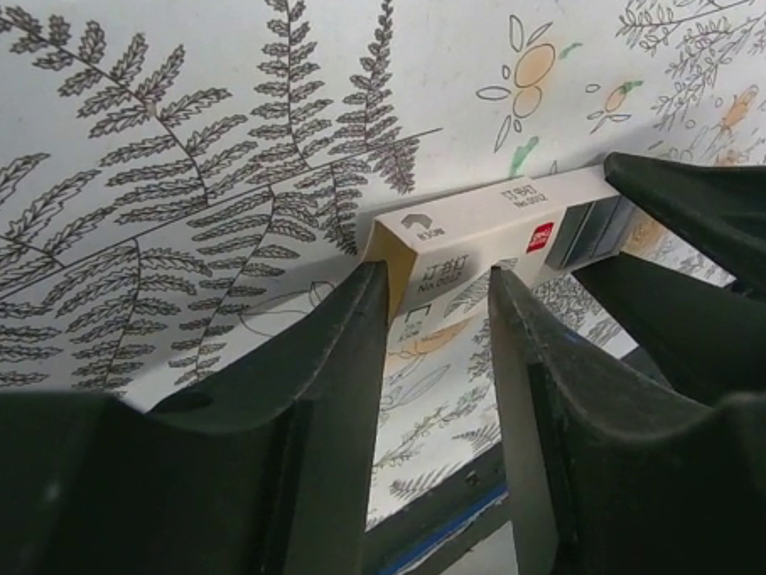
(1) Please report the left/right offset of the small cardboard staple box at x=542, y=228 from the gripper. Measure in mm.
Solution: 26 millimetres right
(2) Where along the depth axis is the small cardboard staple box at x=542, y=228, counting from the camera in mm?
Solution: Roughly 169 millimetres
